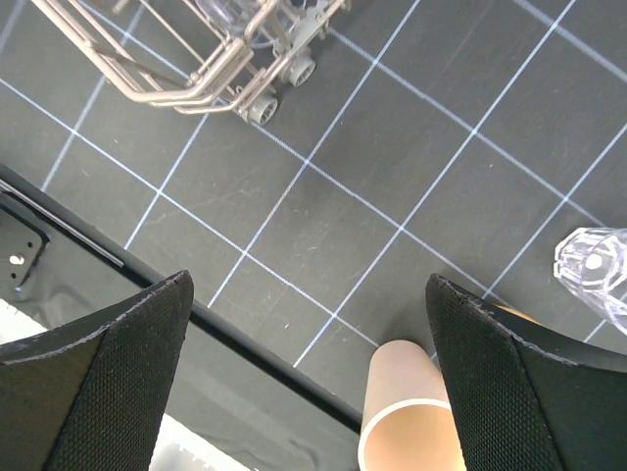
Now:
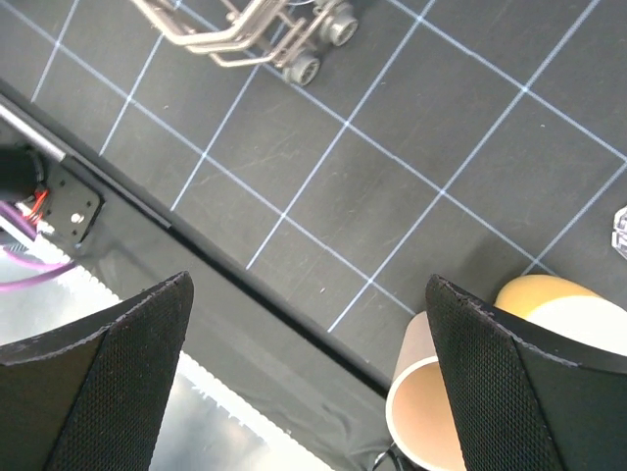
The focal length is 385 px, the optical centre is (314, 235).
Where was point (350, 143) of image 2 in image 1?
[310, 181]
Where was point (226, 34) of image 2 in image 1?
[190, 93]
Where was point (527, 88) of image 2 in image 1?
[476, 131]
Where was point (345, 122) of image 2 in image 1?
[305, 160]
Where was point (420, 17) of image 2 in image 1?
[376, 60]
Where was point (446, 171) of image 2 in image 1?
[404, 208]
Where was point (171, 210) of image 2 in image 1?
[125, 249]
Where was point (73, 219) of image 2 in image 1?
[13, 261]
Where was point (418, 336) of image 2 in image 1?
[384, 373]
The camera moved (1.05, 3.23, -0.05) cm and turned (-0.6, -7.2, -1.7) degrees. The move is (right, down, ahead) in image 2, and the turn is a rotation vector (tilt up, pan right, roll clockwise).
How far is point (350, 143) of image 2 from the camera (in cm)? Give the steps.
In image 1: (310, 181)
Lens distortion: small
Corrected for the turn = (310, 181) rotated by (0.6, 7.2, 1.7) degrees = (360, 177)
Shift in y = 177 - 143 = 34 px
Pixels from centre = 177 - 235 = -58 px
Depth = (focal length * move down - pixels from centre * move ahead) / shift = (385 * 3.23 - (-58) * (-0.05)) / 34 = (1243.55 - 2.9) / 34 = 1240.65 / 34 = 36.5 cm
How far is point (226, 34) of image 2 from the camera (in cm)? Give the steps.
In image 1: (190, 93)
Lens distortion: small
Corrected for the turn = (190, 93) rotated by (0.6, 7.2, 1.7) degrees = (245, 90)
Shift in y = 90 - 34 = 56 px
Pixels from centre = 90 - 235 = -145 px
Depth = (focal length * move down - pixels from centre * move ahead) / shift = (385 * 3.23 - (-145) * (-0.05)) / 56 = (1243.55 - 7.25) / 56 = 1236.3 / 56 = 22.1 cm
